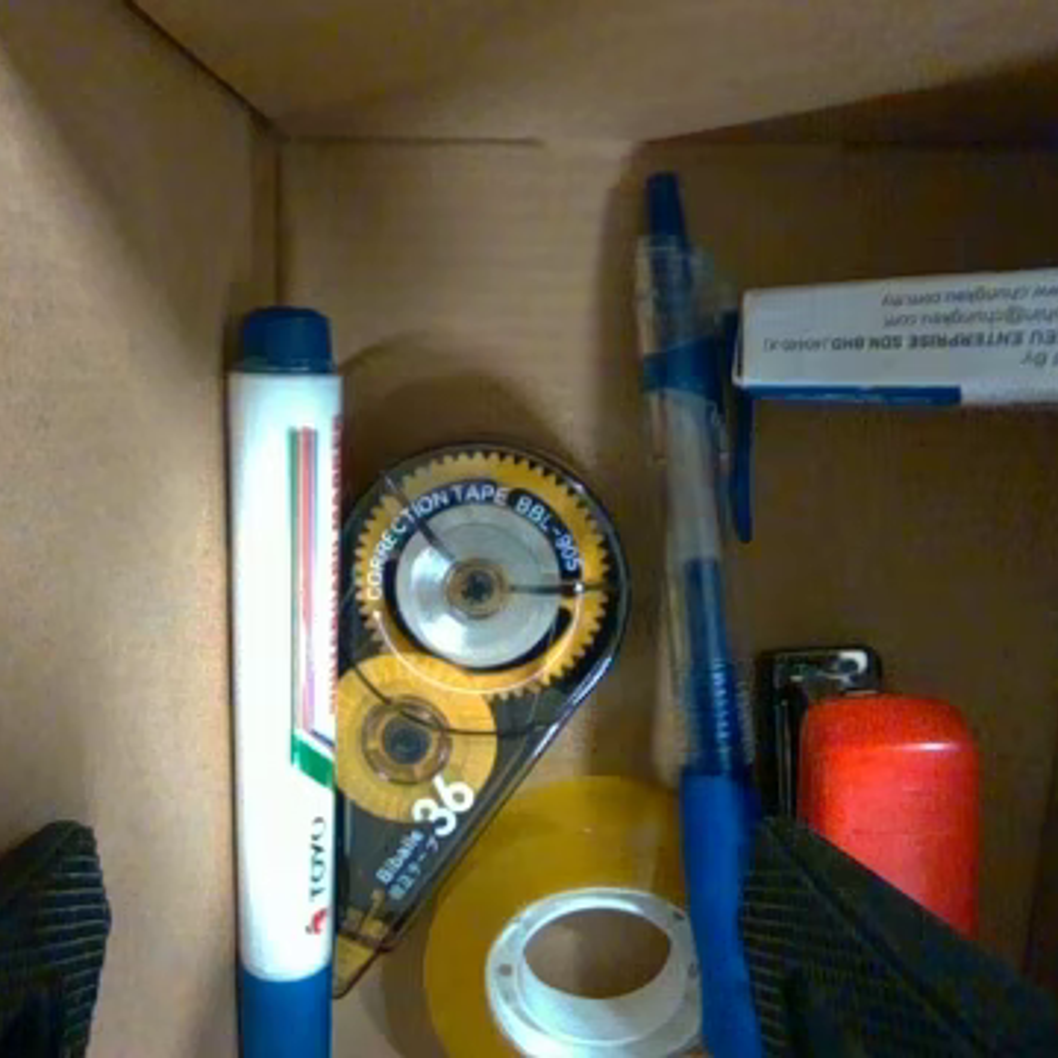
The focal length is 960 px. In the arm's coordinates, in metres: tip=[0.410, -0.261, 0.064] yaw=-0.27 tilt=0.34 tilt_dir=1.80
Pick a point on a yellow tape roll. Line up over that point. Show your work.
Yellow tape roll: pixel (580, 839)
Where the gripper would land: (488, 688)
Error right in the picture ≈ 0.015 m
Error up in the picture ≈ -0.025 m
Picture right, in the arm's axes = (cos(yaw), sin(yaw)) = (cos(-0.27), sin(-0.27)) = (0.964, -0.267)
Picture up, in the arm's axes = (-sin(yaw), cos(yaw)) = (0.267, 0.964)
Move = error right × picture right + error up × picture up = 0.015 × (0.964, -0.267) + (-0.025) × (0.267, 0.964) = (0.008, -0.028) m
Target = tip + move = (0.410, -0.261) + (0.008, -0.028) = (0.418, -0.289) m
Distance to move = √(0.008² + (-0.028)²) = 0.029 m
Lined up before moving (within 0.02 m)? 0.029 ≥ 0.02, so no
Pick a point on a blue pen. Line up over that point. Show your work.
Blue pen: pixel (683, 383)
Where the gripper would land: (488, 688)
Error right in the picture ≈ 0.027 m
Error up in the picture ≈ 0.048 m
Picture right, in the arm's axes = (cos(yaw), sin(yaw)) = (cos(-0.27), sin(-0.27)) = (0.964, -0.267)
Picture up, in the arm's axes = (-sin(yaw), cos(yaw)) = (0.267, 0.964)
Move = error right × picture right + error up × picture up = 0.027 × (0.964, -0.267) + 0.048 × (0.267, 0.964) = (0.039, 0.039) m
Target = tip + move = (0.410, -0.261) + (0.039, 0.039) = (0.449, -0.222) m
Distance to move = √(0.039² + 0.039²) = 0.055 m
Lined up before moving (within 0.02 m)? 0.055 ≥ 0.02, so no
